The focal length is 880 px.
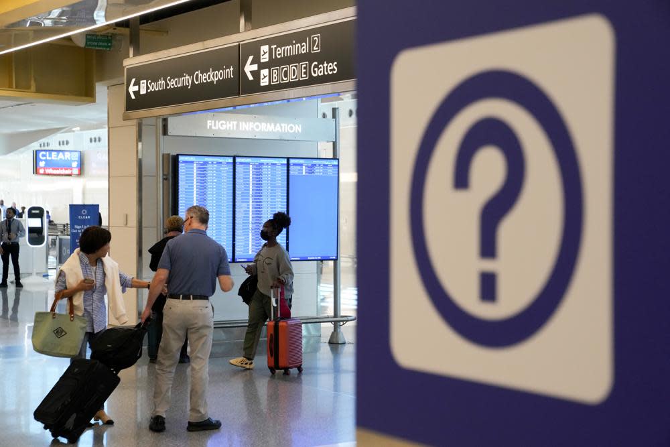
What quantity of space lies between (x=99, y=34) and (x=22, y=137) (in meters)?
11.0

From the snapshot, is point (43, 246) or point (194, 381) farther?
point (43, 246)

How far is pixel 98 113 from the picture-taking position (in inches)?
544

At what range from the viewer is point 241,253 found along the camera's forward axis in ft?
31.8

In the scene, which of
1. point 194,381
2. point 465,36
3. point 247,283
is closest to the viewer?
point 465,36

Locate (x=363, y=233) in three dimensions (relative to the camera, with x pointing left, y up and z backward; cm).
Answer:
(-3, -1, -99)

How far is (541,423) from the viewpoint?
0.79 metres

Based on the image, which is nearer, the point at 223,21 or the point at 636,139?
the point at 636,139

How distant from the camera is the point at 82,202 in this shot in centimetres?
3422

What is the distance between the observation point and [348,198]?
1930 centimetres

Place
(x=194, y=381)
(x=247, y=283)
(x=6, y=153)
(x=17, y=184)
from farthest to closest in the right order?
1. (x=17, y=184)
2. (x=6, y=153)
3. (x=247, y=283)
4. (x=194, y=381)

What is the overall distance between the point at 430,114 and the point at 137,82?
573 cm

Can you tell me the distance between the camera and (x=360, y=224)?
99 cm

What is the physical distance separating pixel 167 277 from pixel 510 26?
17.9 feet

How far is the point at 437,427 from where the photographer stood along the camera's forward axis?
0.90m

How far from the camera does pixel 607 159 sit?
74 centimetres

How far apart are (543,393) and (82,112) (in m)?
13.8

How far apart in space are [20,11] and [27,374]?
389 cm

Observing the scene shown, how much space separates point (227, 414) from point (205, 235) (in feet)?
4.94

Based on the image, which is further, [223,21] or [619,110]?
[223,21]

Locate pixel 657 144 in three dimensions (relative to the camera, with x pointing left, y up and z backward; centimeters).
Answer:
(-26, 6, -69)

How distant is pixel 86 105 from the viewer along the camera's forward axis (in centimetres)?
1252

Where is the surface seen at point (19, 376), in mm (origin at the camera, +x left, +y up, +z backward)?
(2968, -1438, -8242)
